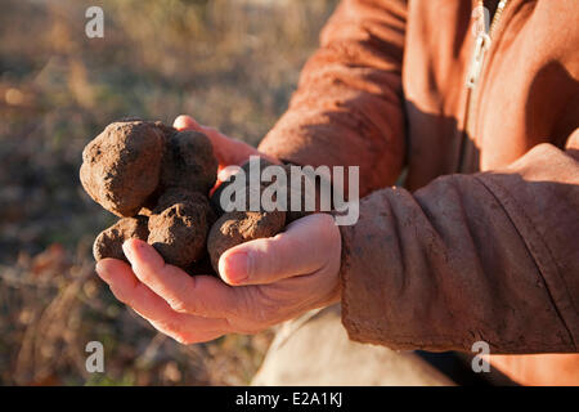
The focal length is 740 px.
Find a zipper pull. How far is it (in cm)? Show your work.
Position in the image: (477, 59)
Edge pixels: (470, 88), (484, 32)
Size in pixels = √((484 − 470)² + (88 − 32)²) = 58 px
Real size ≈ 4.2 cm
Depth = focal length × real size / size in pixels = 740 × 4.2 / 58 = 53.6 cm
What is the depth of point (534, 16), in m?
0.508
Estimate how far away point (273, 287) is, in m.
0.448
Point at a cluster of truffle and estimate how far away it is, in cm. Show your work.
Position in the image: (165, 195)
Edge pixels: (85, 148), (268, 236)
Size in pixels = √((268 − 85)² + (236 − 148)²) = 203 px
Real size ≈ 13.4 cm
Depth = focal length × real size / size in pixels = 740 × 13.4 / 203 = 48.8 cm
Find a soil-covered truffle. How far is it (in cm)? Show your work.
Position in the image: (122, 166)
Edge pixels: (104, 207), (143, 121)
Size in pixels = √((143 − 104)² + (207 − 121)²) = 94 px
Real size ≈ 6.2 cm
Depth = focal length × real size / size in pixels = 740 × 6.2 / 94 = 48.8 cm
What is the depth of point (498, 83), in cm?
54.0
